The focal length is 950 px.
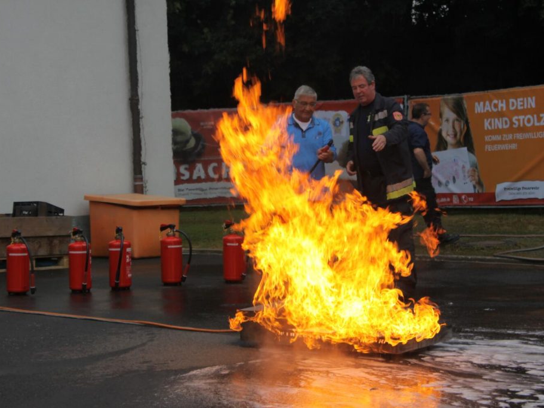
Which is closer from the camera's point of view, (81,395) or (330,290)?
(81,395)

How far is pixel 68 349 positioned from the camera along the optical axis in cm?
755

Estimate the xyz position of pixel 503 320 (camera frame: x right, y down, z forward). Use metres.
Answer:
(2.06, 1.03, 8.42)

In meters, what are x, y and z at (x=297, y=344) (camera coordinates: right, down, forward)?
(0.19, 1.07, 7.22)

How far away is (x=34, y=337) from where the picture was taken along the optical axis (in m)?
8.11

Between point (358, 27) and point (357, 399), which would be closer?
point (357, 399)

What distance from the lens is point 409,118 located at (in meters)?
22.3

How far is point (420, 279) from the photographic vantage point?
11482mm

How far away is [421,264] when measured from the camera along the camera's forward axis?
43.1 feet

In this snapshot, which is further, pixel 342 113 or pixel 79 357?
pixel 342 113

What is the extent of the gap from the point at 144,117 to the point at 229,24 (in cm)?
1528

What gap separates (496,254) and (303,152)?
187 inches

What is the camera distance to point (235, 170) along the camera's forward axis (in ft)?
27.7

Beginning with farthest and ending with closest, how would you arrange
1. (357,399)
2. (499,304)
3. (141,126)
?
(141,126)
(499,304)
(357,399)

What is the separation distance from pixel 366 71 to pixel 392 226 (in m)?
1.41

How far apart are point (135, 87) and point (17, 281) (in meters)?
7.26

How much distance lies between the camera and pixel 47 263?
1440 centimetres

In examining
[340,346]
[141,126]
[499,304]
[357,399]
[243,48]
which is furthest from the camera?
[243,48]

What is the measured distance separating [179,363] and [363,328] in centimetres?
138

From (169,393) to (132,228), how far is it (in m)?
9.65

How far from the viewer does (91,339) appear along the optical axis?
7.94 m

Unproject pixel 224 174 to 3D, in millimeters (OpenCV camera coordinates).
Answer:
(-1262, -799, 25414)

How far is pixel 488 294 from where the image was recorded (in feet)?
33.1
